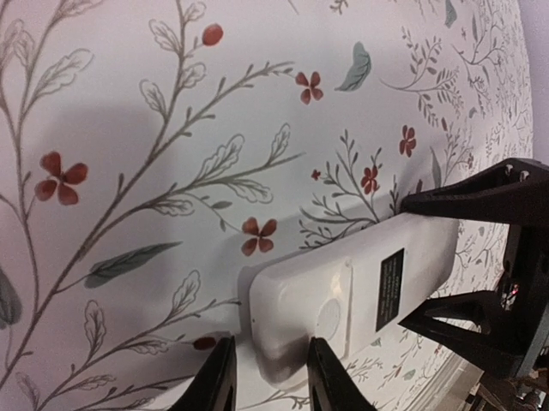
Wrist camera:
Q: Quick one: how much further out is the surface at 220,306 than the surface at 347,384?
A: 28 millimetres.
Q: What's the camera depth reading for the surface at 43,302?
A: 60 millimetres.
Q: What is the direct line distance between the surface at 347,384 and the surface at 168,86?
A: 92 millimetres.
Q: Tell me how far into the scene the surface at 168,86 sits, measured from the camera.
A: 72 millimetres.
